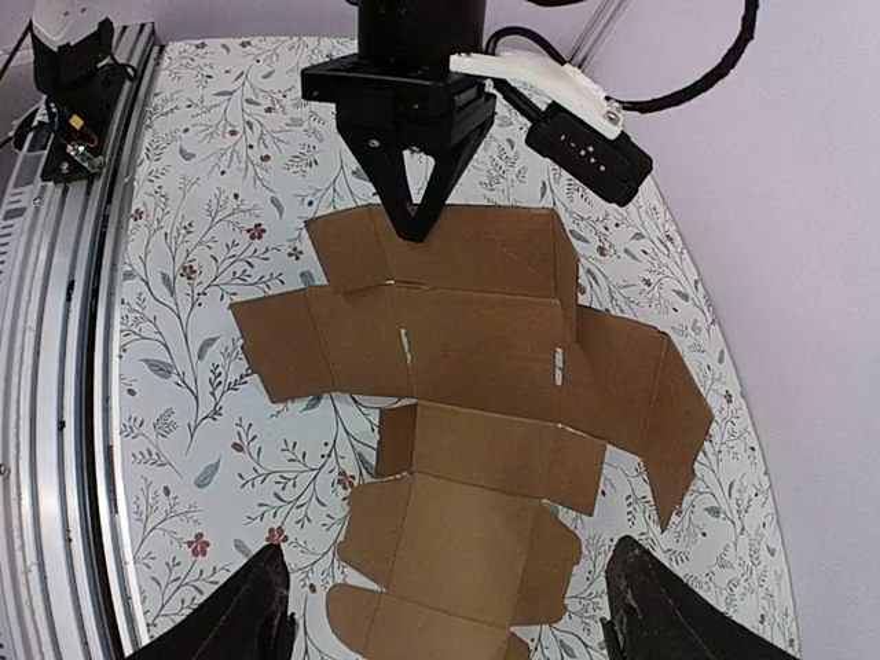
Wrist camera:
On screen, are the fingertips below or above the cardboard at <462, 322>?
below
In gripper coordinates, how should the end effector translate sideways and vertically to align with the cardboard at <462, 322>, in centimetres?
right by 1.2, down by 3.1
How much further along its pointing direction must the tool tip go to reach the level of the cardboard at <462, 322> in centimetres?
19.9
